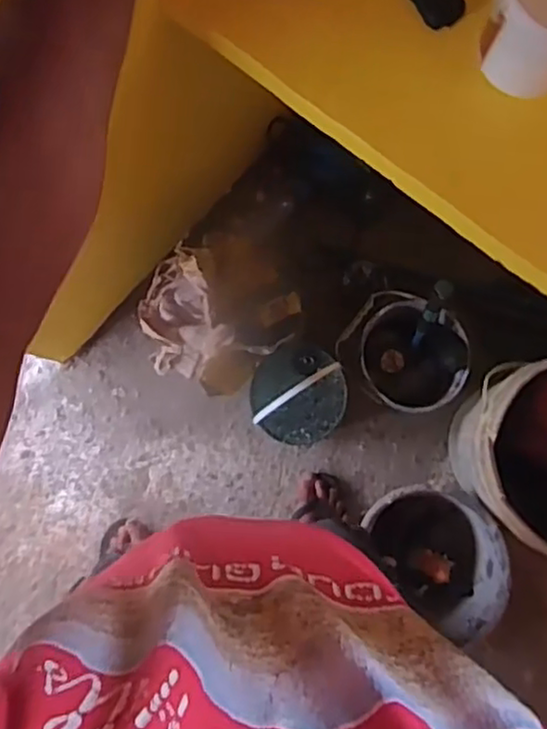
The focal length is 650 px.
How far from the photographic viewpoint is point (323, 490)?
4.470 ft

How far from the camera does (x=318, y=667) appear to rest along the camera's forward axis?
1.067 ft

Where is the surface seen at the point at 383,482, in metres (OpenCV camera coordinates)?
(0.226, 0.216, 1.384)

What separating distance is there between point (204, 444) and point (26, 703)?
1.193 m

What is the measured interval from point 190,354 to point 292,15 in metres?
0.686

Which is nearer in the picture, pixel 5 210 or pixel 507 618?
pixel 5 210

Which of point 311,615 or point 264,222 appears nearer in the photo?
point 311,615

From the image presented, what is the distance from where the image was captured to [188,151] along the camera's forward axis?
4.194ft

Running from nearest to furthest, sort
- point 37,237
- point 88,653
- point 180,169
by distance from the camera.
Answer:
point 88,653 → point 37,237 → point 180,169

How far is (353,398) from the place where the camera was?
1.391 metres

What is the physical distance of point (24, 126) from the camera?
29.6 cm

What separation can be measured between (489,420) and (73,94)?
0.875m

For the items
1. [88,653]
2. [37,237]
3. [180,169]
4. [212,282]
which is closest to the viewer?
[88,653]

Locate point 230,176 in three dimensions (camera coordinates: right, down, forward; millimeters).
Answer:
(-95, -433, 1410)

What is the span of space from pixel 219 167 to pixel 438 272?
1.711 ft

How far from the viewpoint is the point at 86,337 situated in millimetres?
1426

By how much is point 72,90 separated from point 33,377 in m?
1.240

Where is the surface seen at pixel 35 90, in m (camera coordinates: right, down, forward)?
(-0.111, -0.131, 0.292)

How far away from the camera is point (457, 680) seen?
32.6 cm

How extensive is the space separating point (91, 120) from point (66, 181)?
3.3 centimetres

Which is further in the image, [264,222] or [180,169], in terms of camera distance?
[264,222]

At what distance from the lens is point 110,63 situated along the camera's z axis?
0.315 m

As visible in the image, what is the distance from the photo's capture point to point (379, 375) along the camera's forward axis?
126.8cm
